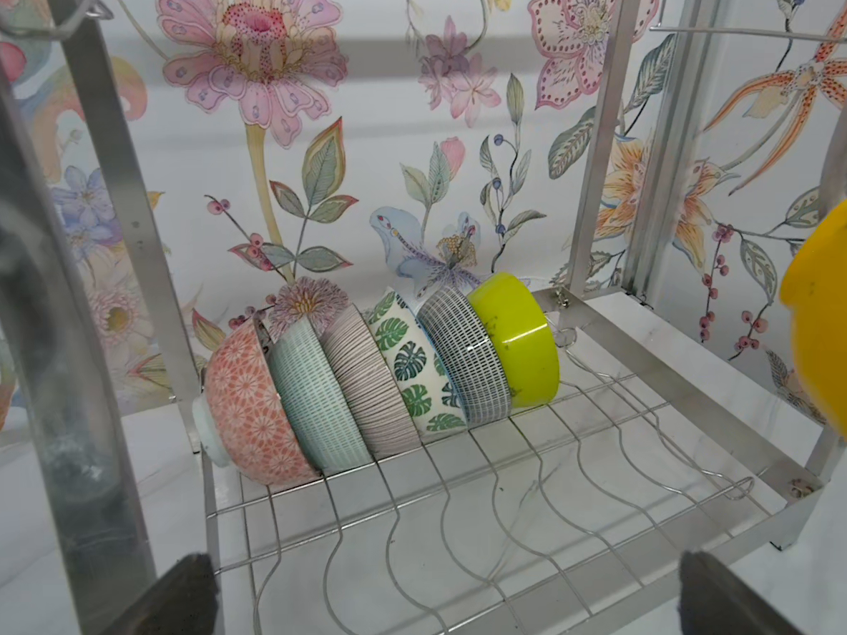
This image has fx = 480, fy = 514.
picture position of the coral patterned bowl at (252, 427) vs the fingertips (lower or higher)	Higher.
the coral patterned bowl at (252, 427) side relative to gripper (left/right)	Left.
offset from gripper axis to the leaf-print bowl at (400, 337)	Left by 30 millimetres, down by 78 millimetres.
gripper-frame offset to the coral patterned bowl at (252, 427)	Left by 114 millimetres, down by 100 millimetres, forward by 169 millimetres.
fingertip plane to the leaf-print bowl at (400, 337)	230 millimetres.
